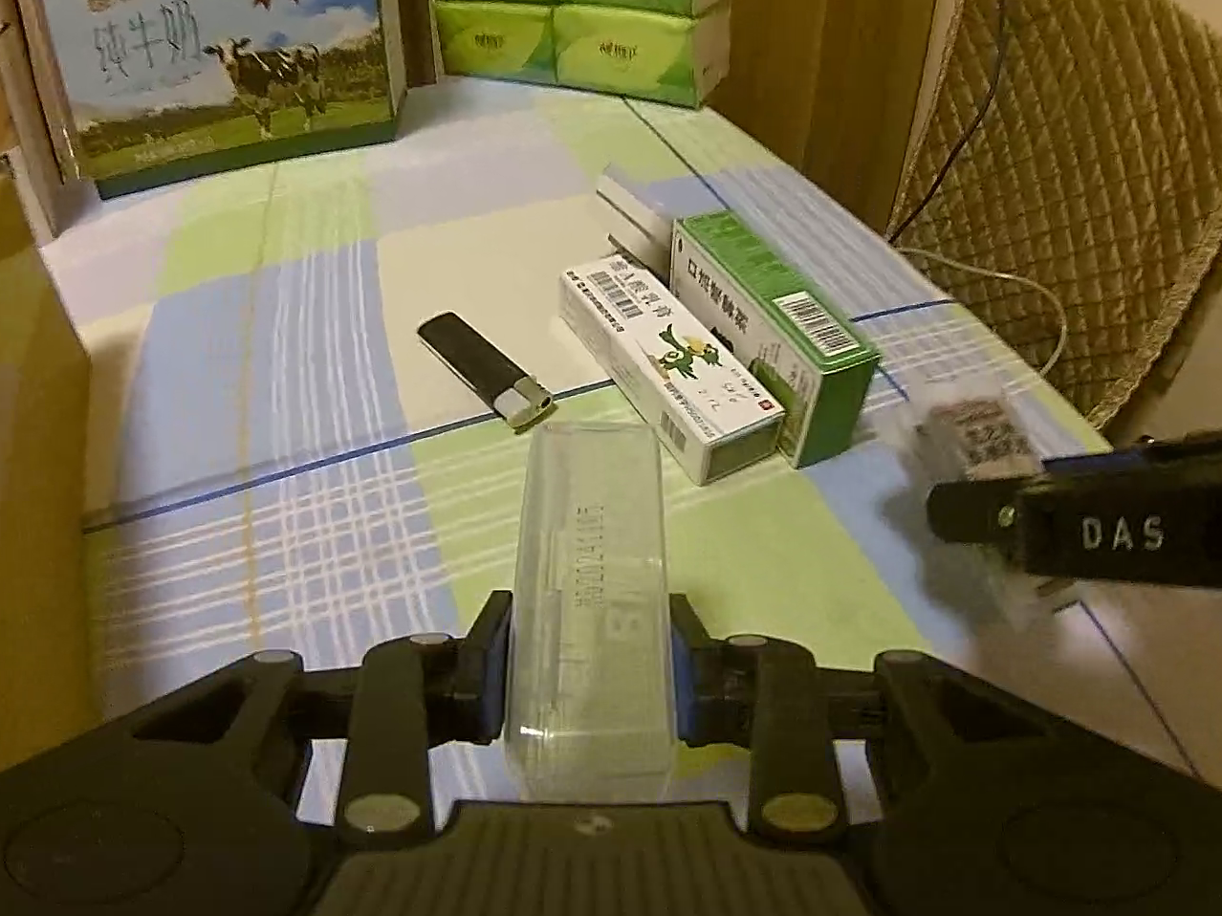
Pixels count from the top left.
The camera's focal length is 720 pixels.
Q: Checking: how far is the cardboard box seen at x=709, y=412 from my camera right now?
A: Depth: 27.8 cm.
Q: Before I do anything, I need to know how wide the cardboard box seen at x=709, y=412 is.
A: About 4.4 cm.
